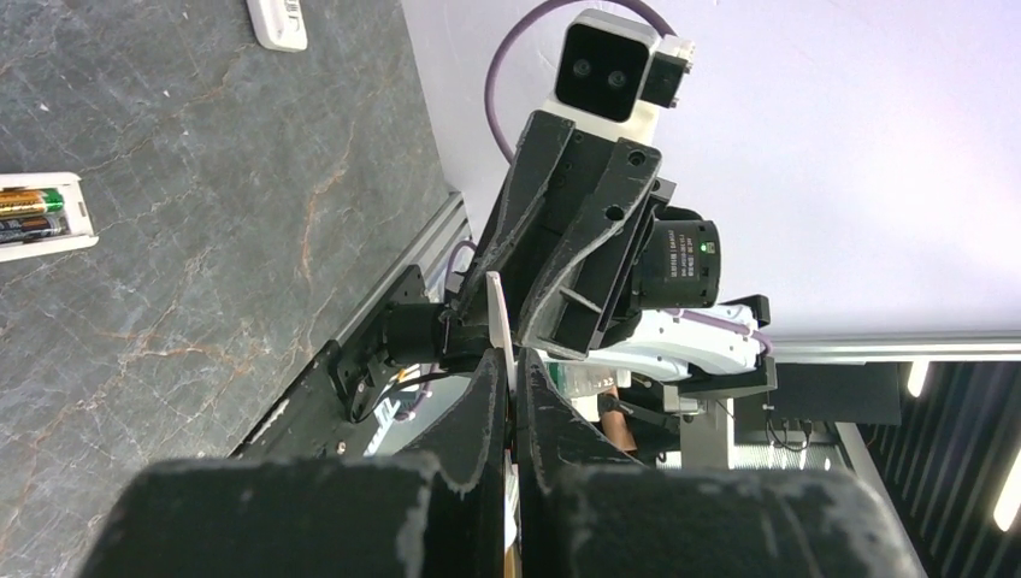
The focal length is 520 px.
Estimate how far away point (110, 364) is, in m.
0.271
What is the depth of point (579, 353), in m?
0.233
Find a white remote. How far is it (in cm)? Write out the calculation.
Location: (288, 39)
Endpoints: (254, 25), (304, 25)
Apparent span = 304 - 254 = 50 px
Physical span ≈ 3.6 cm
Depth = focal length × physical span / apparent span = 520 × 3.6 / 50 = 37.4 cm
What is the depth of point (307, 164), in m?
0.438
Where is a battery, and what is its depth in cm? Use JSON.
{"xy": [23, 204], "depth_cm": 22.1}
